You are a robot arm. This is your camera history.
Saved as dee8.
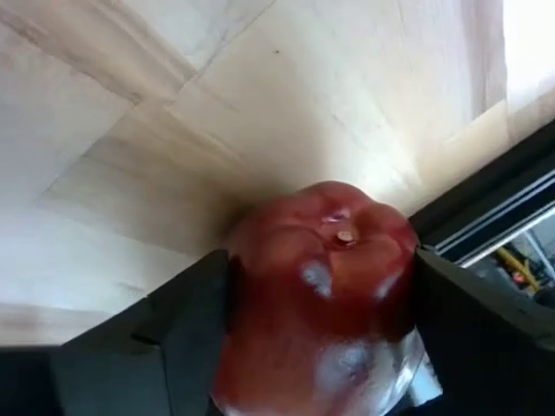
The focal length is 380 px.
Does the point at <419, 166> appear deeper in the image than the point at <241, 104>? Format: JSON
{"estimate": true}

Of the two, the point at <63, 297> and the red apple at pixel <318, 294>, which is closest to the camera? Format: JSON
{"estimate": "red apple at pixel <318, 294>"}

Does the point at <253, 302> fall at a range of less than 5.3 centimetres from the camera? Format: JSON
{"estimate": false}

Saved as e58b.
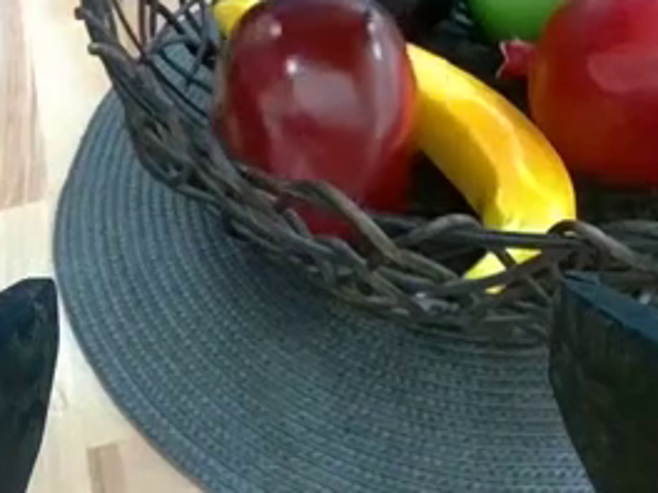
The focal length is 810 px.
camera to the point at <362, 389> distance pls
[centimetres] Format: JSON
{"estimate_cm": 28.6}

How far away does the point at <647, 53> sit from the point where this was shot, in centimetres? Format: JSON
{"estimate_cm": 27.8}

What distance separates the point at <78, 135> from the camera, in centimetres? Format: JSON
{"estimate_cm": 38.4}

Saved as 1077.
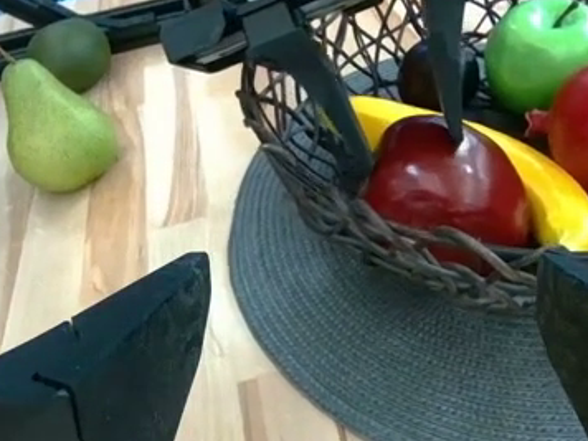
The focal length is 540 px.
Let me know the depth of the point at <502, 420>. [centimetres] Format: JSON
{"estimate_cm": 24.3}

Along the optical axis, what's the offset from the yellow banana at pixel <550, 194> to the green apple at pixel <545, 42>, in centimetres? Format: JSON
{"estimate_cm": 6.4}

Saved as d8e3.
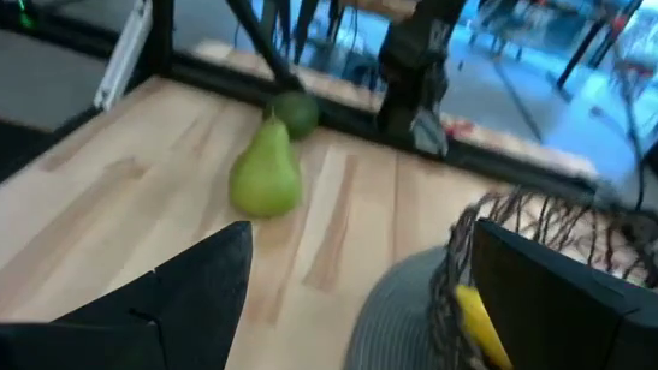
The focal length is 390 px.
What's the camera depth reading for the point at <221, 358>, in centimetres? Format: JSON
{"estimate_cm": 8.5}

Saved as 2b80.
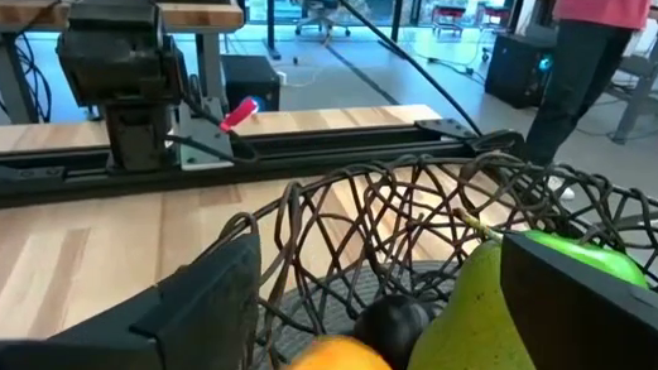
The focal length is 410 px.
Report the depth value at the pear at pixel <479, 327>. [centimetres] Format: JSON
{"estimate_cm": 14.0}

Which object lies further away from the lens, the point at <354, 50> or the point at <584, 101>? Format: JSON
{"estimate": "point at <354, 50>"}

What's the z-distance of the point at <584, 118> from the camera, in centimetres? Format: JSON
{"estimate_cm": 297.8}

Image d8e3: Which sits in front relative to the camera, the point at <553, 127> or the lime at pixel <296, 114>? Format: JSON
{"estimate": "lime at pixel <296, 114>"}

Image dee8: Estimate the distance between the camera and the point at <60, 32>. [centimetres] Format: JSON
{"estimate_cm": 7.4}

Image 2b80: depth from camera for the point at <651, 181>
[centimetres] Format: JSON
{"estimate_cm": 221.7}

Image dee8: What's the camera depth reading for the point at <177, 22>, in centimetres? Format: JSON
{"estimate_cm": 8.0}

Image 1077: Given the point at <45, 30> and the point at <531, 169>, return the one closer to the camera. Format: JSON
{"estimate": "point at <531, 169>"}

